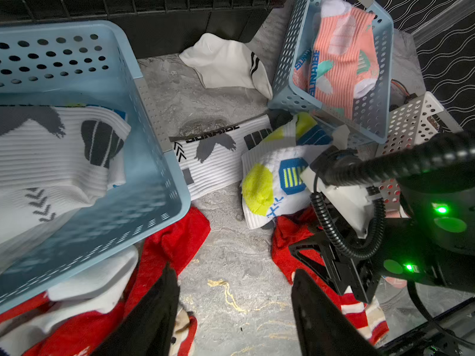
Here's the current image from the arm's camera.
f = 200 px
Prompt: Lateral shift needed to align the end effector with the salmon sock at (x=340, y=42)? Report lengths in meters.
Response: Probably 0.192 m to the right.

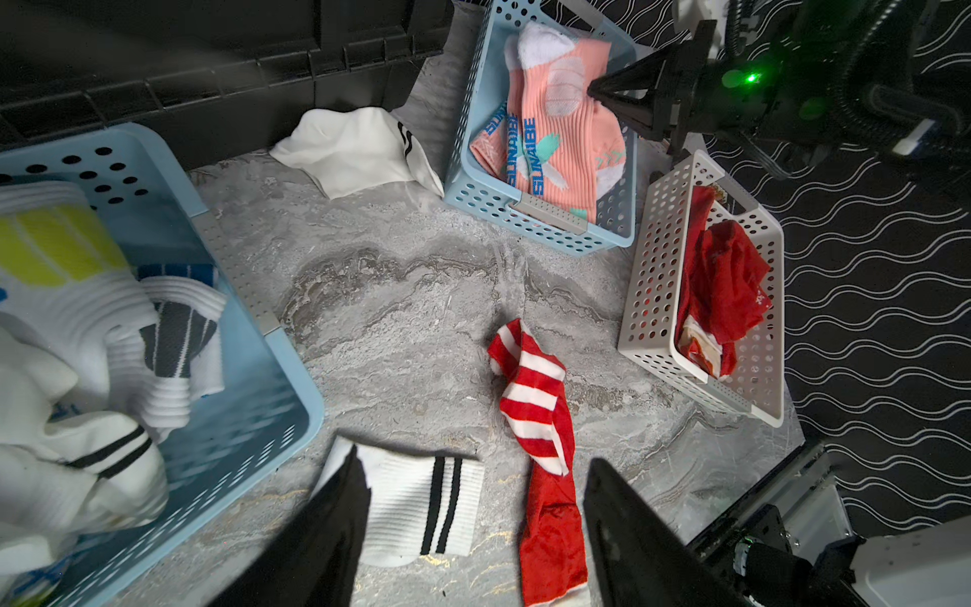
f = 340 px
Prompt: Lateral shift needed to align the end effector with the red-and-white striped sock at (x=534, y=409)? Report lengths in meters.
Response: Probably 0.054 m to the right.

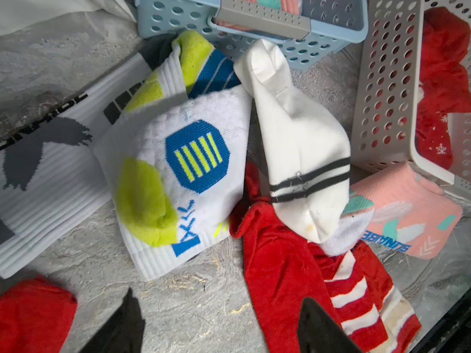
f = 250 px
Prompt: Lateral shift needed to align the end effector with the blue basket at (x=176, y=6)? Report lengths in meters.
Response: Probably 0.036 m to the left.

